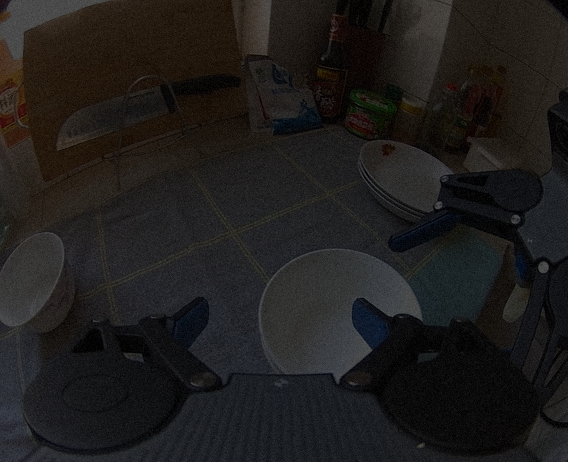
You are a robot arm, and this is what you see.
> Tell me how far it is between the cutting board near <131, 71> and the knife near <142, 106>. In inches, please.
2.4 inches
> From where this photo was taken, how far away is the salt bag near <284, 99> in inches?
17.5 inches
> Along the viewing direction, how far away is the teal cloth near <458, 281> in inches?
11.0 inches
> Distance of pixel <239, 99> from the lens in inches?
15.6 inches
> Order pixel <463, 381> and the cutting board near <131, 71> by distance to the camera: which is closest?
pixel <463, 381>
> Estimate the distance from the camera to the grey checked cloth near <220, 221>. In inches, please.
12.2 inches
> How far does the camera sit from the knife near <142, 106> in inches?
12.1 inches
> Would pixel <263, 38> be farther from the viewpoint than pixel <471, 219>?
yes
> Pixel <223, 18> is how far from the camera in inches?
12.6 inches
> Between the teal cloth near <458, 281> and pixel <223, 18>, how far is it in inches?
20.8 inches
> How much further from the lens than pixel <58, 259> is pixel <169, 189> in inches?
4.8 inches
